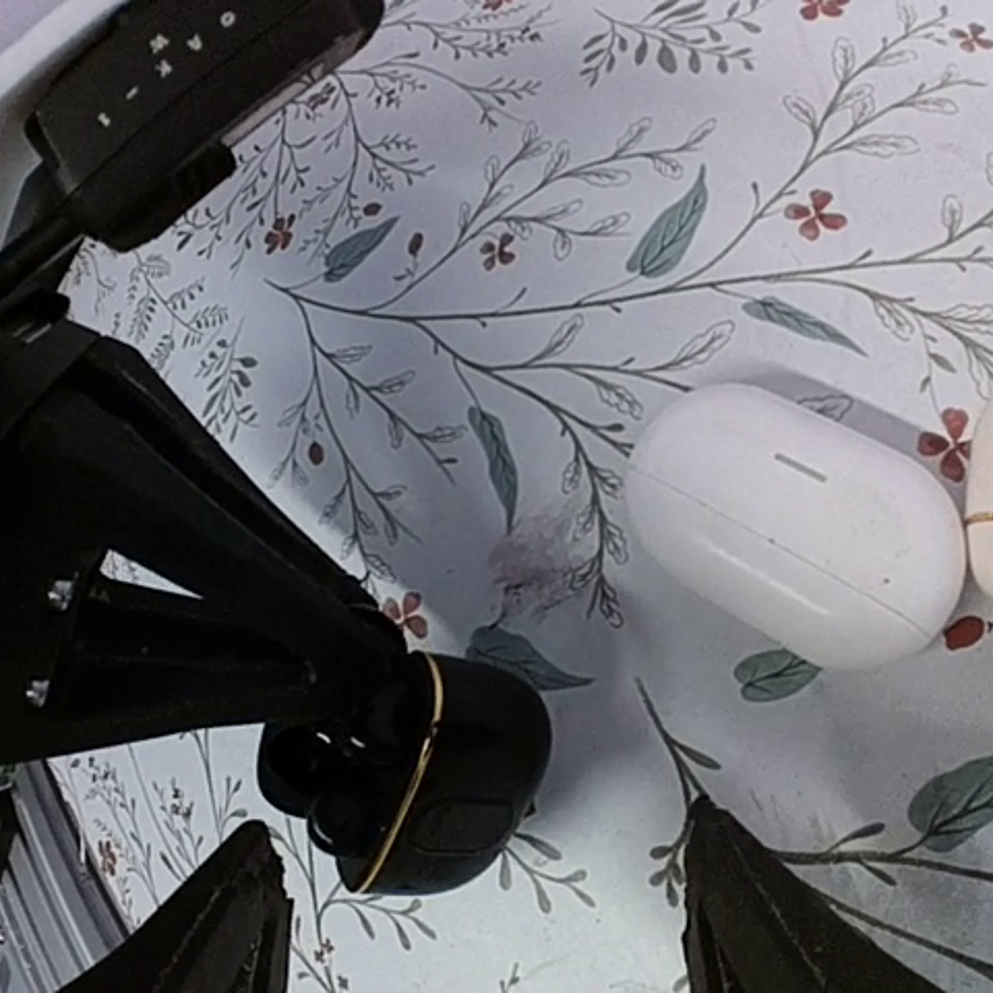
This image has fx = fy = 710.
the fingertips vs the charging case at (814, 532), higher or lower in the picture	Lower
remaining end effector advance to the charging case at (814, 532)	3.0 cm
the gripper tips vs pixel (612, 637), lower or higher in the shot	Lower
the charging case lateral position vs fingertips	5.4 cm to the right
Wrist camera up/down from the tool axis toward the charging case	Up
